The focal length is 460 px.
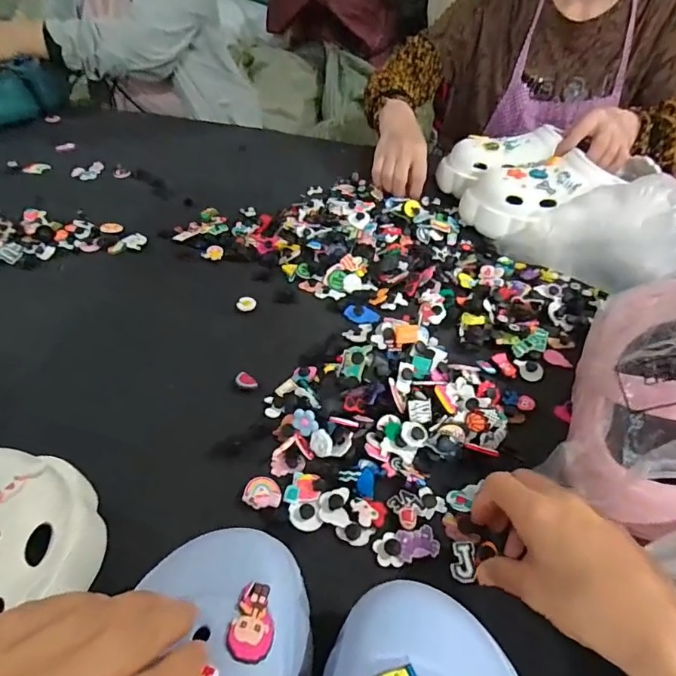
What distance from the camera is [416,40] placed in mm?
818

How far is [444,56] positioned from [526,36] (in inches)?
5.56

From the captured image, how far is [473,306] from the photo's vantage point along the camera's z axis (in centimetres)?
50.7

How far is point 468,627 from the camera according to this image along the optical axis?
0.236 metres

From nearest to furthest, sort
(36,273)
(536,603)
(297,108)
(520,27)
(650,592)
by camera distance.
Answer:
(650,592) → (536,603) → (36,273) → (520,27) → (297,108)

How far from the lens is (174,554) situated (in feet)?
0.860

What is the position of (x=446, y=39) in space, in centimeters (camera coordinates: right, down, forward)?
(19.4, -53.5, 83.0)

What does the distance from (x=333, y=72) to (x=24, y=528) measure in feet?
6.963

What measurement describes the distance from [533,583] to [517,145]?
0.592 meters

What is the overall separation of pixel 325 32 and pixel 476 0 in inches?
54.37

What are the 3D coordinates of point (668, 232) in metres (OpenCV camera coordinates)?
(0.343, -0.109, 0.481)

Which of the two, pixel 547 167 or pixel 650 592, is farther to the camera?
pixel 547 167

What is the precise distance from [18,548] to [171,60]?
982mm

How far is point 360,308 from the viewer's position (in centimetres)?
52.0

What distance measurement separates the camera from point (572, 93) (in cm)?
82.7

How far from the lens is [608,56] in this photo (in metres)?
0.787

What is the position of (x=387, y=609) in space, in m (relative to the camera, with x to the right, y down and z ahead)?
(0.026, 0.140, 0.240)

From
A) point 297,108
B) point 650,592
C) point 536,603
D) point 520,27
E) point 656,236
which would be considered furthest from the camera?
point 297,108

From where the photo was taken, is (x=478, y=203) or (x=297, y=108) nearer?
(x=478, y=203)

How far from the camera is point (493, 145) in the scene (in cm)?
66.8

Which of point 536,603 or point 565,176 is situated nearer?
point 536,603

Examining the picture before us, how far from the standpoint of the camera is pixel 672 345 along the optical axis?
0.966 feet

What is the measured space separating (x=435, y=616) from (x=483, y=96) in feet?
2.962
